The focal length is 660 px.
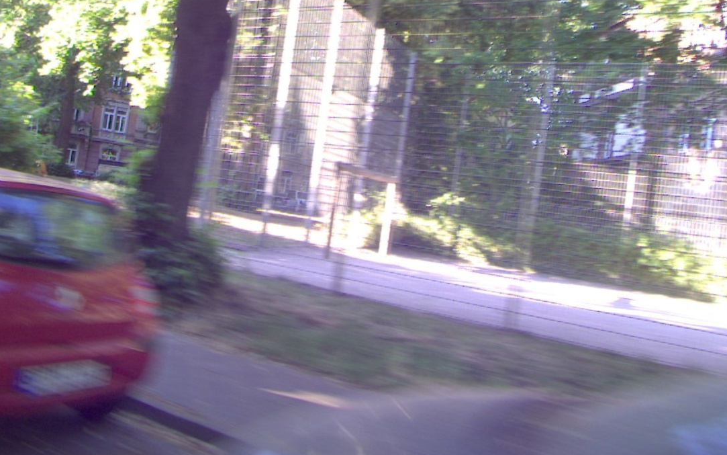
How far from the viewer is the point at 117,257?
3.83 meters

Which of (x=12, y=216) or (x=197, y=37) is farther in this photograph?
(x=197, y=37)

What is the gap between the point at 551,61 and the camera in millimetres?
8413

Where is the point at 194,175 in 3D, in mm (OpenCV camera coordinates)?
(-1929, -576, 7393)

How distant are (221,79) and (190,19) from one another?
728mm

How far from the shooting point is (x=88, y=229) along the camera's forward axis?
3.67 meters

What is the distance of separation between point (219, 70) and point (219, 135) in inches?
148

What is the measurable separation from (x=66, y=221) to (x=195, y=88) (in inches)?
144

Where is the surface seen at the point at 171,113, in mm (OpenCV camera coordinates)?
(-2105, -1197, 7082)

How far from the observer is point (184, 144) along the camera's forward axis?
718 centimetres

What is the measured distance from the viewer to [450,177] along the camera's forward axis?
78.0 feet

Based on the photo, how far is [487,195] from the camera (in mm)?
20850

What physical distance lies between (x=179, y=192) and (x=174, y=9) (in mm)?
1942

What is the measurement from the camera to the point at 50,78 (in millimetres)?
30852

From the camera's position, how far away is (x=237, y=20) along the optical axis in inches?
270

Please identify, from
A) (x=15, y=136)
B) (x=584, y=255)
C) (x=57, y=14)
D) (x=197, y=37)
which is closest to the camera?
(x=197, y=37)

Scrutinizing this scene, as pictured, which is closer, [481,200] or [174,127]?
[174,127]

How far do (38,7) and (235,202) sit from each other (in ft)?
51.6

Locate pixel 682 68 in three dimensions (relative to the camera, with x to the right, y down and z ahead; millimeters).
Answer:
(3634, -1756, 7810)

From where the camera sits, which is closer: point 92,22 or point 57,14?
point 92,22

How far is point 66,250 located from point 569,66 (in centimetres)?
671

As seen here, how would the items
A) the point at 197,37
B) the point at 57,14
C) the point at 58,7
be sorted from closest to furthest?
the point at 197,37 < the point at 58,7 < the point at 57,14

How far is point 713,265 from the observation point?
18.1 metres
